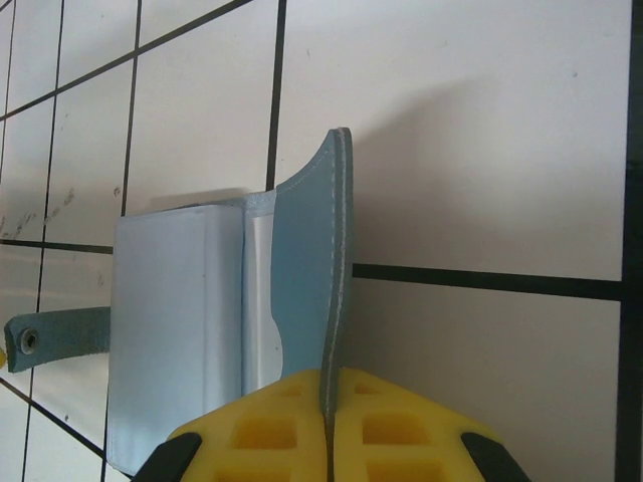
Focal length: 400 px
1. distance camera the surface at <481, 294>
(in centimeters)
9.3
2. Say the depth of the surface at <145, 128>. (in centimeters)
18.8
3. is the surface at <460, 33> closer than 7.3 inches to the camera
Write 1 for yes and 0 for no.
1
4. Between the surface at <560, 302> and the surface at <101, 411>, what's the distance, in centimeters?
20.7
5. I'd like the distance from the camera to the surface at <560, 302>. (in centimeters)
8.4
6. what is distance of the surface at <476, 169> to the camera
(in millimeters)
96
